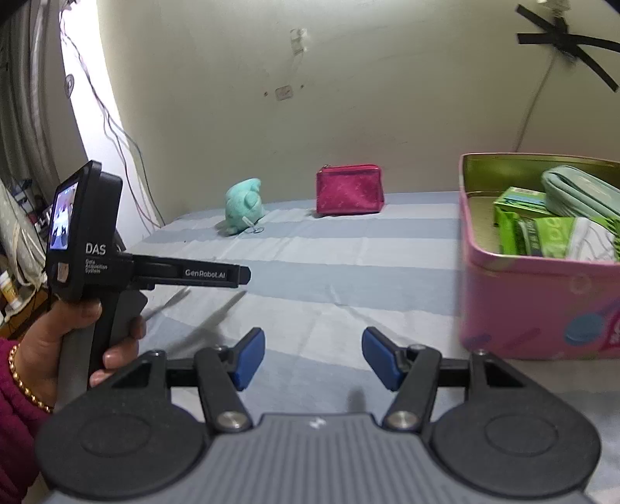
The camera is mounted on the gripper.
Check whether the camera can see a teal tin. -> No
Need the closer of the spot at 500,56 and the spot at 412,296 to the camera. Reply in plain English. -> Of the spot at 500,56 and the spot at 412,296, the lower depth value goes to the spot at 412,296.
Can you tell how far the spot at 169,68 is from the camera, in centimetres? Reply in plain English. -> The camera is separated from the spot at 169,68 by 50.5 cm.
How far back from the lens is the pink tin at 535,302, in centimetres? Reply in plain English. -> The pink tin at 535,302 has a depth from the camera of 12.0 cm.
